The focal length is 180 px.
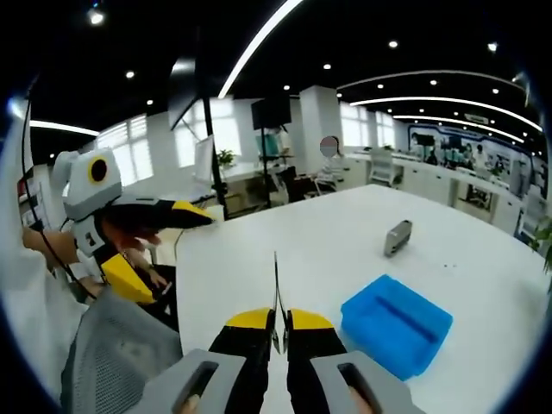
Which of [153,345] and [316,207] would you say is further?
[316,207]

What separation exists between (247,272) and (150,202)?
29.9 cm

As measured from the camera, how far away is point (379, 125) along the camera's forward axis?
5.114 m

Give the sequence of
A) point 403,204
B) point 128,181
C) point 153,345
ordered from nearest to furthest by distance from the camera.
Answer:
point 153,345
point 403,204
point 128,181

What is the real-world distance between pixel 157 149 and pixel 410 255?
469.2cm

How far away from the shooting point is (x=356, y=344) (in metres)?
0.219

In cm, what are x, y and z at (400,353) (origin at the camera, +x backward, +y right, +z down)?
(-17.6, 18.9, 20.3)

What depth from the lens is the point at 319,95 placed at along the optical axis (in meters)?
3.354

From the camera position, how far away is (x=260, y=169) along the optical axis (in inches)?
87.66

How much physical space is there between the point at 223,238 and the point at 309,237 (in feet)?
0.929

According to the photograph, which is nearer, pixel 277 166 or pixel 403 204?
pixel 403 204

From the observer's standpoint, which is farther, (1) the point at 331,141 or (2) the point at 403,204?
(1) the point at 331,141

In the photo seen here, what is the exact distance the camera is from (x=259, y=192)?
106.61 inches

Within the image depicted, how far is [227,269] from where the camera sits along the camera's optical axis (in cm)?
43.9

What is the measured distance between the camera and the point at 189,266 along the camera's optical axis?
457 millimetres

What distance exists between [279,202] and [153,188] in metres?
3.212

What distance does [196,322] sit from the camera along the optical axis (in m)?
0.286

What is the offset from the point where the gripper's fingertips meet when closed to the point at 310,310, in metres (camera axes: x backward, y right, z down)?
(-0.179, 0.055, 0.101)

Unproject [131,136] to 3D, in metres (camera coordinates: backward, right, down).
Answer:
(-2.923, -3.479, -2.014)

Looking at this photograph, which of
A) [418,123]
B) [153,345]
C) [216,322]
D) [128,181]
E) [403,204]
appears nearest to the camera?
[153,345]

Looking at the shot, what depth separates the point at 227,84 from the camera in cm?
273.1

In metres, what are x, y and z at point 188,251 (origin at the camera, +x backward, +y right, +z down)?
(-0.536, -0.290, 0.097)

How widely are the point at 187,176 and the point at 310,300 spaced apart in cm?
437.7

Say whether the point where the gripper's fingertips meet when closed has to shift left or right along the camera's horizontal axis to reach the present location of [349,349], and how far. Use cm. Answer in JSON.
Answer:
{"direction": "right", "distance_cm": 10.6}

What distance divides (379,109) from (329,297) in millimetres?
7160

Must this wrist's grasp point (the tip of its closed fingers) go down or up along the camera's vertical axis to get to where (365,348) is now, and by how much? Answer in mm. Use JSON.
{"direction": "down", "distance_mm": 130}

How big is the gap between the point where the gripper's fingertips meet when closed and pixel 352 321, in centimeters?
16.8
